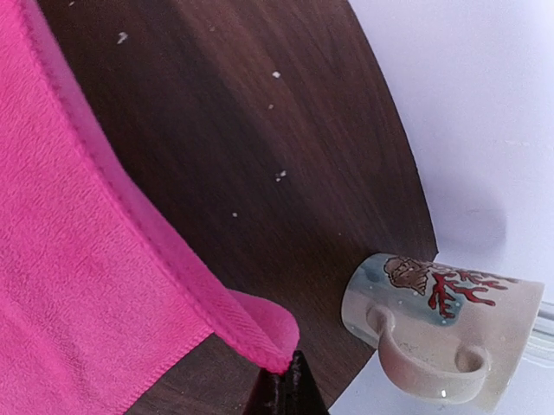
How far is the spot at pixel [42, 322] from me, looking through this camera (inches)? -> 3.6 inches.
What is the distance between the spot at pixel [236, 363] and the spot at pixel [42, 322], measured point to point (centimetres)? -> 11.9 centimetres.
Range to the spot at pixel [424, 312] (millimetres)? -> 158 millimetres.
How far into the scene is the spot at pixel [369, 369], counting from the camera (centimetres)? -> 30.3 centimetres.
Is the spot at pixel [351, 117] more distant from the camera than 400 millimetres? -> No.
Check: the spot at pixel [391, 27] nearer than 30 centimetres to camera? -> Yes.
